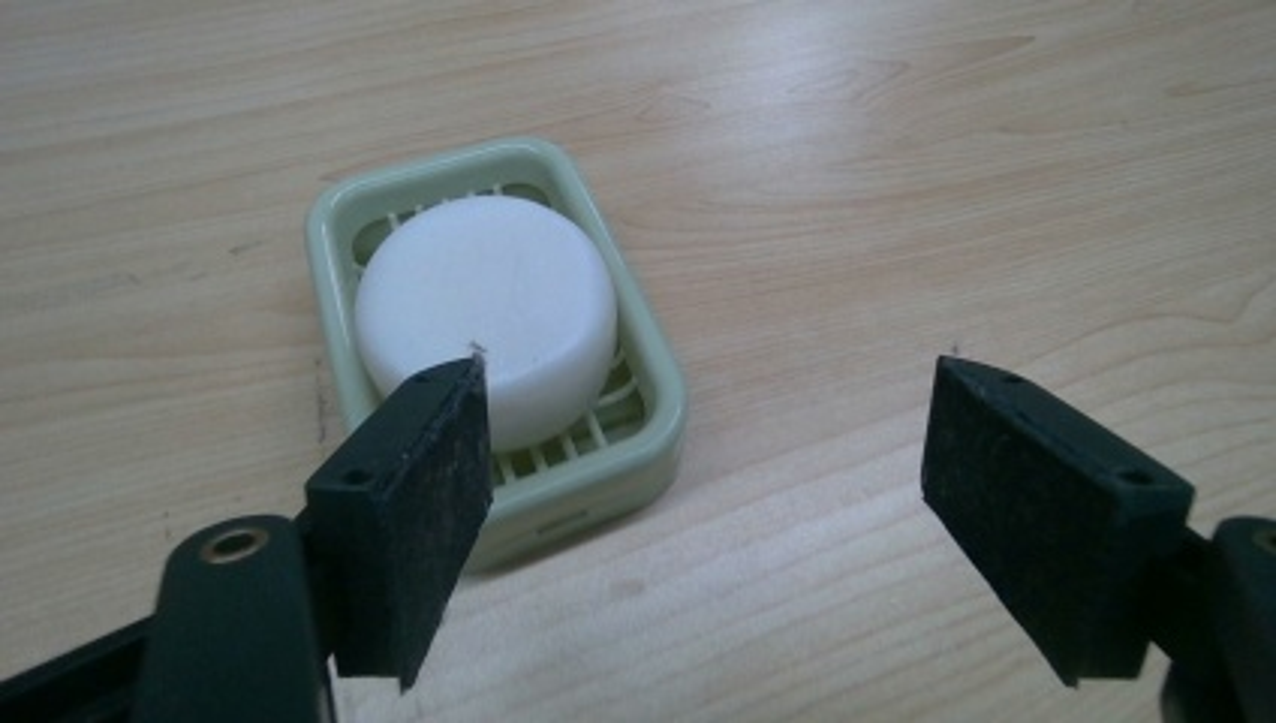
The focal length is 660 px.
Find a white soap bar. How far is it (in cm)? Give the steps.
Pixel: (486, 281)
Edge pixels: (373, 254), (607, 371)
Apparent span = √((607 − 373)² + (371 − 254)²) = 262 px
Real span ≈ 6.9 cm
Depth = focal length × real span / apparent span = 660 × 6.9 / 262 = 17.4 cm
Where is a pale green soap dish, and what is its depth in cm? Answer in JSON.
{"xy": [579, 480], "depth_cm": 15.8}
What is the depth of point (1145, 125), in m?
0.282
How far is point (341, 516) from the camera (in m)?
0.065
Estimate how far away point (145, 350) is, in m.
0.206
